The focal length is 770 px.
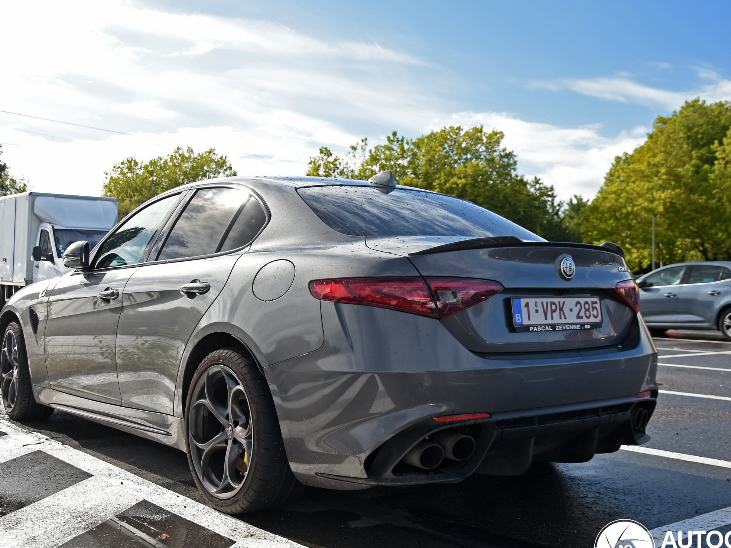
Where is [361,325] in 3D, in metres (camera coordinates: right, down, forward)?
(-0.02, 0.20, 2.94)

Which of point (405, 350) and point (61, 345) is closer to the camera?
point (405, 350)

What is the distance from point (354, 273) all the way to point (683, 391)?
18.9 ft

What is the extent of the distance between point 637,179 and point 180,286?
54.0 m

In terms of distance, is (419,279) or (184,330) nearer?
(419,279)

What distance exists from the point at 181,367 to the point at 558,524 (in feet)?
6.16

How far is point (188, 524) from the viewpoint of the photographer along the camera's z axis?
10.9 feet

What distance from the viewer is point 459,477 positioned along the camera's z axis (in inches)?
114

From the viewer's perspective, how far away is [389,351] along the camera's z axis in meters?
2.89

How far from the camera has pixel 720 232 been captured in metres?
50.9

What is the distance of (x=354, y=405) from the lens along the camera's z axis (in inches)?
116

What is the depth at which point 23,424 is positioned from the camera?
547 centimetres

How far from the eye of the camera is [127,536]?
125 inches

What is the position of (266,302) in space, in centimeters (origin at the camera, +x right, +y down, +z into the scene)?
(-42, 12, 326)

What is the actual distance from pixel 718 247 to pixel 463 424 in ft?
181

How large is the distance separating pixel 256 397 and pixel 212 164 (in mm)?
66010

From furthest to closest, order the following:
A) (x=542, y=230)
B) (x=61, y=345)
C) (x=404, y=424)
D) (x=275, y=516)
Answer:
1. (x=542, y=230)
2. (x=61, y=345)
3. (x=275, y=516)
4. (x=404, y=424)

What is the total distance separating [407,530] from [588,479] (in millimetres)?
1361

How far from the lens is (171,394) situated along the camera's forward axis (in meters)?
3.81

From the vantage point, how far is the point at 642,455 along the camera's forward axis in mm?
4832

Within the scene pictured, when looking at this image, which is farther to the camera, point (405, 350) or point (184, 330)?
point (184, 330)

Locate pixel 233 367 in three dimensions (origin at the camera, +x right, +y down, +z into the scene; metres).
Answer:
(-0.58, 0.41, 3.34)

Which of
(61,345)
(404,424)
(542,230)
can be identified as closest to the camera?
(404,424)
